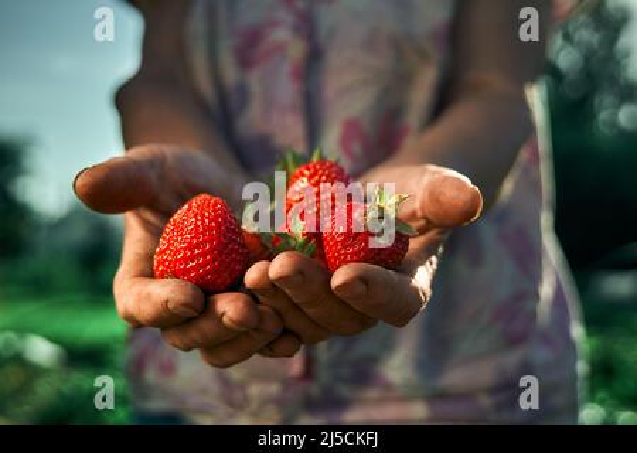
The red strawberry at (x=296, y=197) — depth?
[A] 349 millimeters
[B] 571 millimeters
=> B
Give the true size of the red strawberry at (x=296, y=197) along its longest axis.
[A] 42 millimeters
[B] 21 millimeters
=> A
